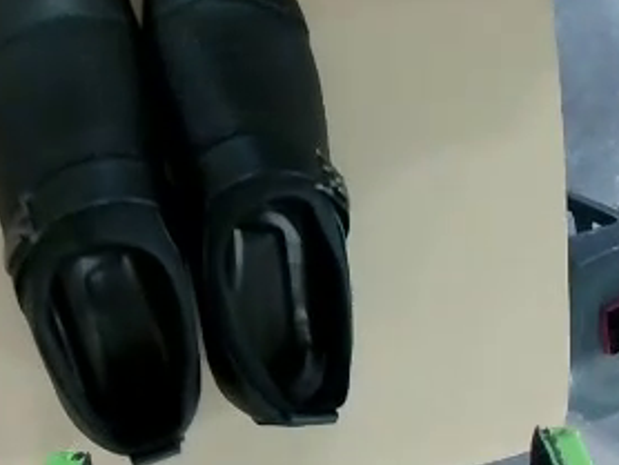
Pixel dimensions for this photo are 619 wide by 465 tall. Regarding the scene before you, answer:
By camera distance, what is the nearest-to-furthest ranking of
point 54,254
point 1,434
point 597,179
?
point 54,254 → point 1,434 → point 597,179

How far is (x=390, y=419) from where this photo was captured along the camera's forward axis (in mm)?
461

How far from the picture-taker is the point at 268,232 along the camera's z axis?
1.132ft

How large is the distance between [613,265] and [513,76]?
2.344ft

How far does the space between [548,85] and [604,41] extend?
1108mm

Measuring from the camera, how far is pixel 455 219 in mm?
448

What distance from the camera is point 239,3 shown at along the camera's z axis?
35.8 cm

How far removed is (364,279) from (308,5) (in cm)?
14.9

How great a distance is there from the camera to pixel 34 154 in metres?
0.33

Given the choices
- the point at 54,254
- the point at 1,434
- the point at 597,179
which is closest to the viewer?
the point at 54,254

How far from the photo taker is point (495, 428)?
1.571 ft

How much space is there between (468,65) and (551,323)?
16.2 cm

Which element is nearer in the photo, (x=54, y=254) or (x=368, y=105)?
(x=54, y=254)

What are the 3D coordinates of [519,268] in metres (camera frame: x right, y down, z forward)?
(0.123, 0.021, 0.463)

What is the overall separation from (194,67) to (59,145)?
70 millimetres

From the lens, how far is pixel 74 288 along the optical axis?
1.074 ft

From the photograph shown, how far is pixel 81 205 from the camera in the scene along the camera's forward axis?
318mm

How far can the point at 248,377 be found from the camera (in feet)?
1.16

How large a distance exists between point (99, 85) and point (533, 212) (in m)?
0.26

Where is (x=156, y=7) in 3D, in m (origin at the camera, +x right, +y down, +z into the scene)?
(-0.070, -0.105, 0.366)

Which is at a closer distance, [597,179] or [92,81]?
[92,81]

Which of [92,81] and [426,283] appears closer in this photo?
[92,81]

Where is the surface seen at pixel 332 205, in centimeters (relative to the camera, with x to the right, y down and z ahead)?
(1.0, -1.1, 35.0)
